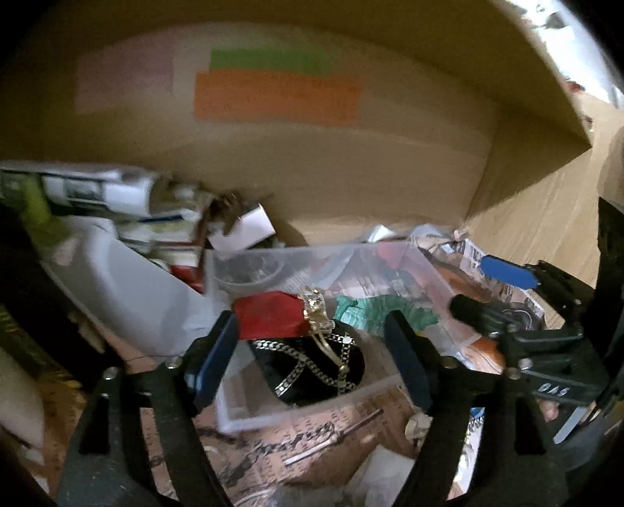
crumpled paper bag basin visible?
No

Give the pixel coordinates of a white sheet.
(125, 289)

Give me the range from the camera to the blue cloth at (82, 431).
This image doesn't seem to have a blue cloth in it.

